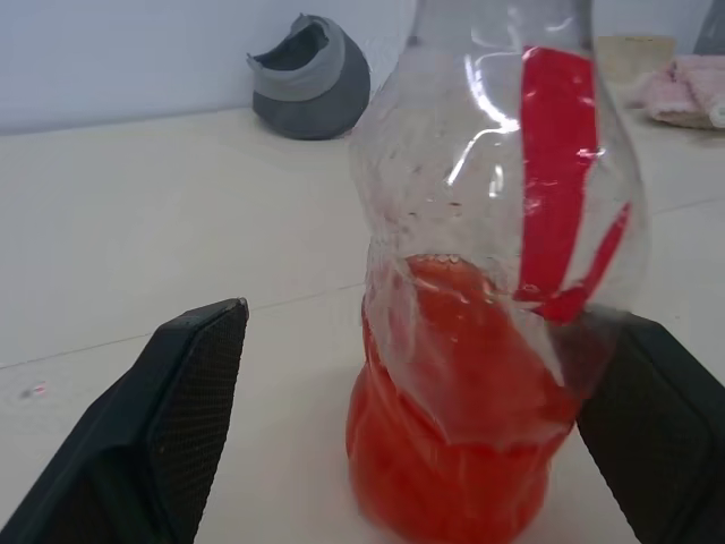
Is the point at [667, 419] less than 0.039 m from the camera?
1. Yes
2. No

2

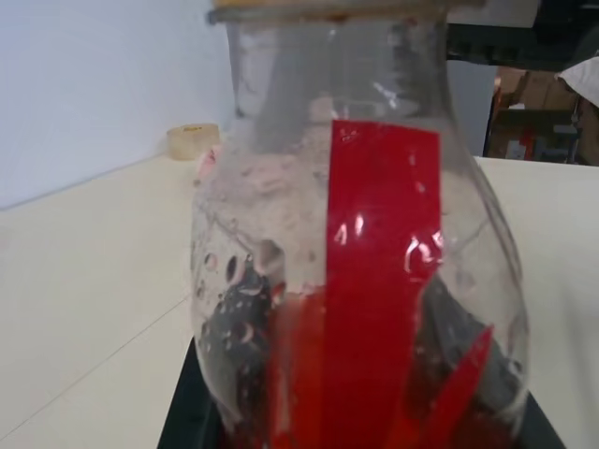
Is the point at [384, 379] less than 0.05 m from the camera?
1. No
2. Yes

1

